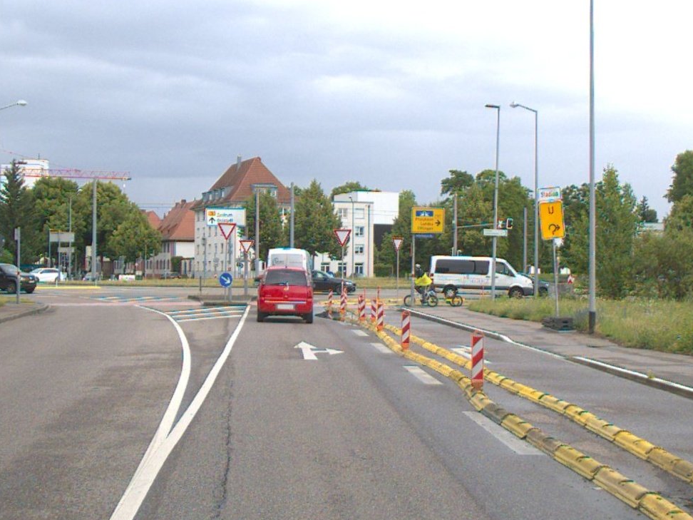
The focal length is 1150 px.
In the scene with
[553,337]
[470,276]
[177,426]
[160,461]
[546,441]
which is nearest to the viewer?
[160,461]

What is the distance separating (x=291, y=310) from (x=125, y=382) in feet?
58.4

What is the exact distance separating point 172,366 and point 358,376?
10.5ft

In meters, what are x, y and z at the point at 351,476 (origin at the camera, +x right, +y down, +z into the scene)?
(0.04, 1.53, 8.53)

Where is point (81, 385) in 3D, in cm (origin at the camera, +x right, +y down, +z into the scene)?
(-355, 161, 1528)

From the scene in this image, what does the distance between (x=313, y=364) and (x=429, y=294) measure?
35948mm

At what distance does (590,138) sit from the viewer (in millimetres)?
27999

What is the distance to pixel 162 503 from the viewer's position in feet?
24.4

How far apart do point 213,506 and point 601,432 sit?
5196 millimetres

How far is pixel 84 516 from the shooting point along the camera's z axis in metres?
7.15

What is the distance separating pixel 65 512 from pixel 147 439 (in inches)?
122

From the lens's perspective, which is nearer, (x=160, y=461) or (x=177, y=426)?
(x=160, y=461)

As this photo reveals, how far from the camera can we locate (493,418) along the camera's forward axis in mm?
12270

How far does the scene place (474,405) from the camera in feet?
43.6

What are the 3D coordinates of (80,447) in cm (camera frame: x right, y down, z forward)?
(-230, 155, 987)

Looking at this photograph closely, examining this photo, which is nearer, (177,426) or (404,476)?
(404,476)

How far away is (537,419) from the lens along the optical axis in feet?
40.2

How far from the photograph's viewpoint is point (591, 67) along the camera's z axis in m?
28.0

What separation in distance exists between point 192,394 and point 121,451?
4.46 meters

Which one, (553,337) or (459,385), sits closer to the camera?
(459,385)

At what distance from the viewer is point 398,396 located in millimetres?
14049

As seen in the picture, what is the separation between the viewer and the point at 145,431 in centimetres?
1083

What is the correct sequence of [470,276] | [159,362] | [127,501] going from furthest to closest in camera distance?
[470,276]
[159,362]
[127,501]
